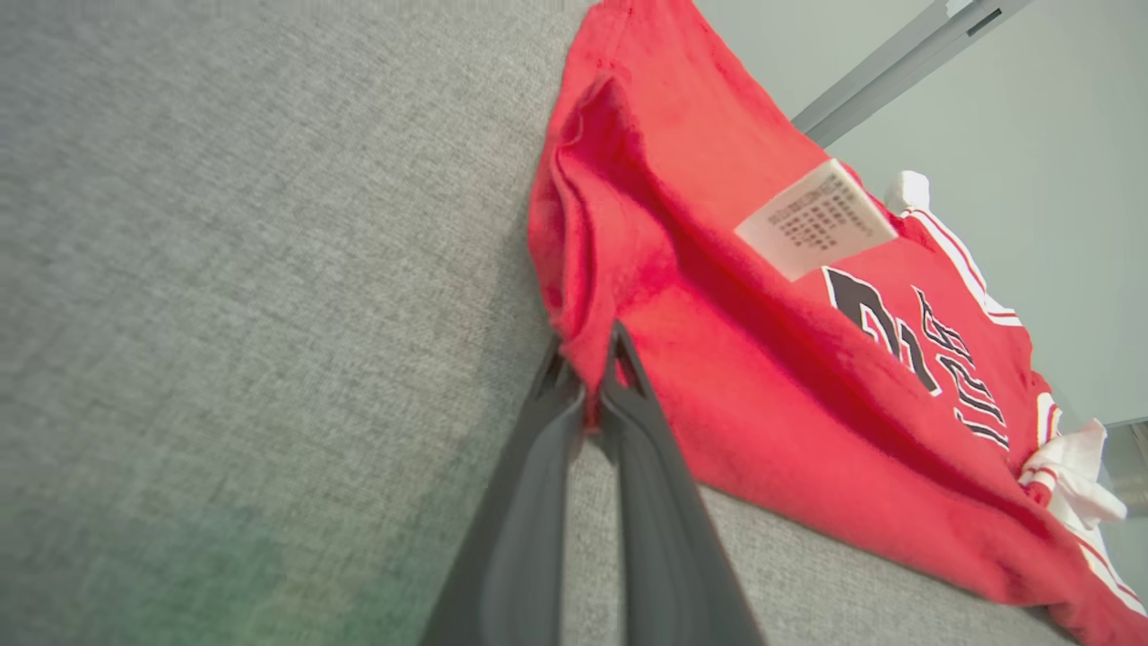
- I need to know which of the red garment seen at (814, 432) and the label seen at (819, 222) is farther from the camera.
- The red garment.
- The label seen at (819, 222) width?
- Approx. 3.2 cm.
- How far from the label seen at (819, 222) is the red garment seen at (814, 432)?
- Approx. 7.1 cm.
